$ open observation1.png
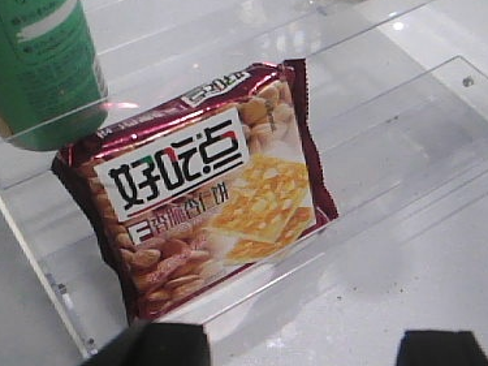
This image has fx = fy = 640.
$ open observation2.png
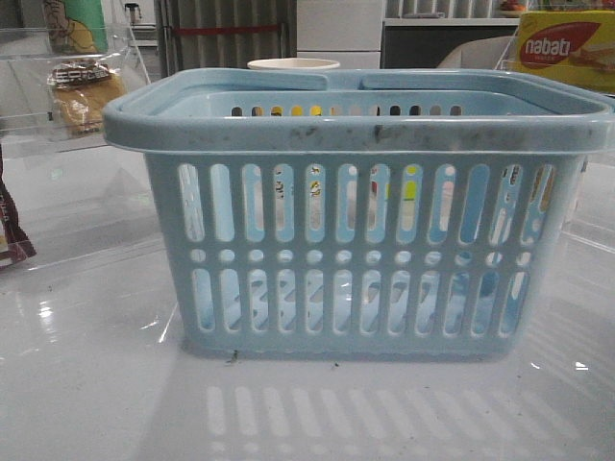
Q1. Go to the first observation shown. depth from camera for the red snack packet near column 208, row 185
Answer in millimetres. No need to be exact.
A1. 353 millimeters

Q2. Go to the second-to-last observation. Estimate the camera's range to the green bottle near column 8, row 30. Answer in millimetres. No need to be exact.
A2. 290 millimeters

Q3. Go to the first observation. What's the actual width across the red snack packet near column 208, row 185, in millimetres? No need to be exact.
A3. 137 millimeters

